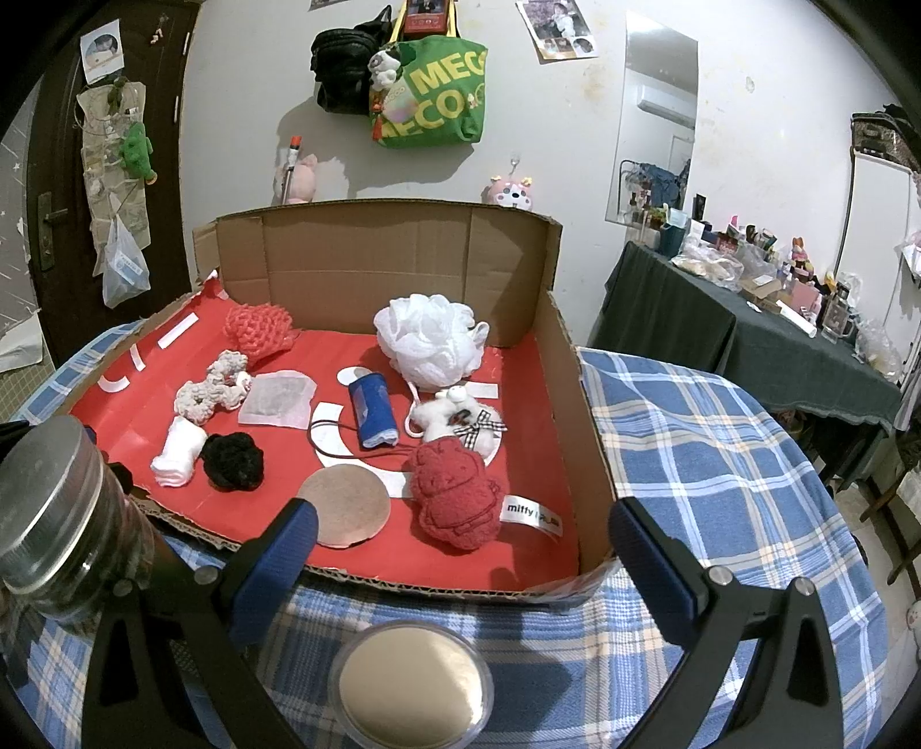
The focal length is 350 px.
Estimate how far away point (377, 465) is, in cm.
21.5
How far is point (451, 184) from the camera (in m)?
1.00
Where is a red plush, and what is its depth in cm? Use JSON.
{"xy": [459, 500], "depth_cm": 16.2}
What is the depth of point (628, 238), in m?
1.05
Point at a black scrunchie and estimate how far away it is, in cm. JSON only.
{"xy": [231, 458], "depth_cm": 17.0}
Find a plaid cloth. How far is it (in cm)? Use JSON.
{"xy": [720, 477], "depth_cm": 21.8}
